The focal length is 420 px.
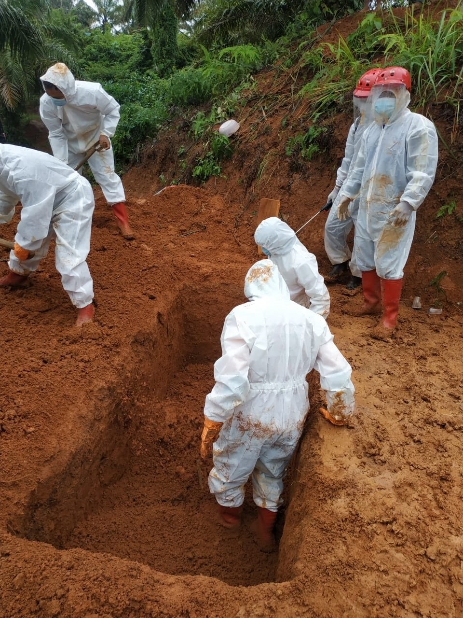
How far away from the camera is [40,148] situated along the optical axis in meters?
15.0

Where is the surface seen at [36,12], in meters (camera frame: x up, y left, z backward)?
(6.70, 4.41, -9.60)

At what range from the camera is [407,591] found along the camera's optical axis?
1751 millimetres

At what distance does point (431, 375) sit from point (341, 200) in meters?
1.87

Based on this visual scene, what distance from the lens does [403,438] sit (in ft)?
8.32

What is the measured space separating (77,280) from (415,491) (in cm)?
260

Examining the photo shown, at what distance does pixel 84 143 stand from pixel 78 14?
82.7 ft

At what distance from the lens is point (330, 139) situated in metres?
5.40

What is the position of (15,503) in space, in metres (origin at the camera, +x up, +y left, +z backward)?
(-1.00, 1.11, -2.19)

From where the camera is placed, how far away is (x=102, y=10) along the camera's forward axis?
2594 centimetres

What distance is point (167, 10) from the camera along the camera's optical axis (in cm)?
1178

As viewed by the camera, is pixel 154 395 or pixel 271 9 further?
pixel 271 9

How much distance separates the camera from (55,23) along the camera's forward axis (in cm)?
1142

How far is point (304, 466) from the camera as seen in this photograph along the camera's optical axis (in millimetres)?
2492

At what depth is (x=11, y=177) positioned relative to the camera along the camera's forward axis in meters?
3.02

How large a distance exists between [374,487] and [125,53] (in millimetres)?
16888

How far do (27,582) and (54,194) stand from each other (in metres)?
2.41

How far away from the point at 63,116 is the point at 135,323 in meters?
2.40

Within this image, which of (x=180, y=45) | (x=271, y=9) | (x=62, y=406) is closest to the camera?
(x=62, y=406)

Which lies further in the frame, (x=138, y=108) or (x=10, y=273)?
(x=138, y=108)

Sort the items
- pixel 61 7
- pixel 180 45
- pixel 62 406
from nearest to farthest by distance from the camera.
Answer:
pixel 62 406
pixel 180 45
pixel 61 7

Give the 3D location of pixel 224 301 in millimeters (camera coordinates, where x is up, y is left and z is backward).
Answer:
(81, 66, -4328)

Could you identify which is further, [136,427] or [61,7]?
[61,7]
